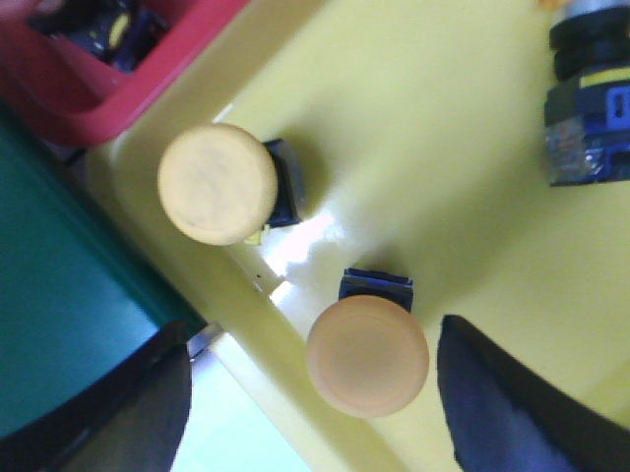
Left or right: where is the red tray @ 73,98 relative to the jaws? left
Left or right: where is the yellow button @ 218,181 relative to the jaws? left
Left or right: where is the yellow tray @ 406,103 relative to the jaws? right
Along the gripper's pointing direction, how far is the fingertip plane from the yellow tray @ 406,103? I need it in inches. 4.9
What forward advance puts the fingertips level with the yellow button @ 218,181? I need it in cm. 4.8
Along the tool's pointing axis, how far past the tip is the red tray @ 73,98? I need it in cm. 12.8
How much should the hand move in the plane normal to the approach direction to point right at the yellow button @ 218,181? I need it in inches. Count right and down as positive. [-1.3, -1.2]
